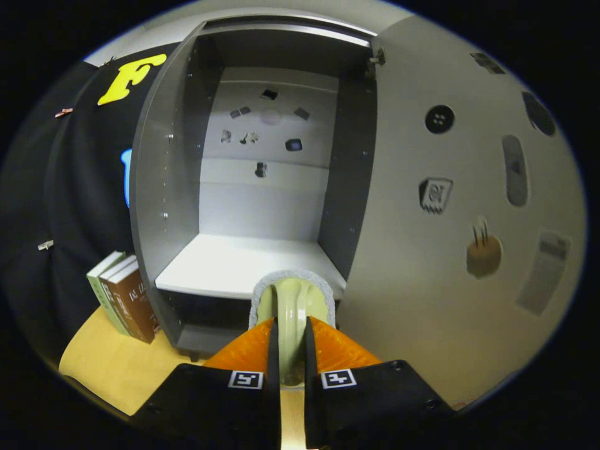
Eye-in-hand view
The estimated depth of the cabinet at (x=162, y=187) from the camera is 29 cm.
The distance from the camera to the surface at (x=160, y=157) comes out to 26 cm.
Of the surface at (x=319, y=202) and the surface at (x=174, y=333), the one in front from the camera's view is the surface at (x=174, y=333).
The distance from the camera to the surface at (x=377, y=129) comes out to 26 cm.
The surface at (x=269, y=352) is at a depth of 9 cm.
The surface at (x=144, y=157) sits 21 cm from the camera.
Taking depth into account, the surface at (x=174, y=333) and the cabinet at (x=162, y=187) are 34 cm apart.
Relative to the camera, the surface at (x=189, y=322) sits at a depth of 39 cm.
